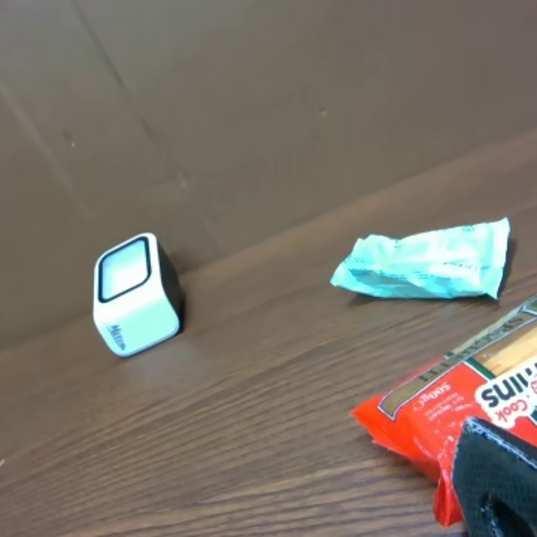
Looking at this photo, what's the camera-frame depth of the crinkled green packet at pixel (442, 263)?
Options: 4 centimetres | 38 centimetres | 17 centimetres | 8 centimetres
38 centimetres

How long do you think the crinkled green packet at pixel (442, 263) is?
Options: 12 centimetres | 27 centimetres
12 centimetres

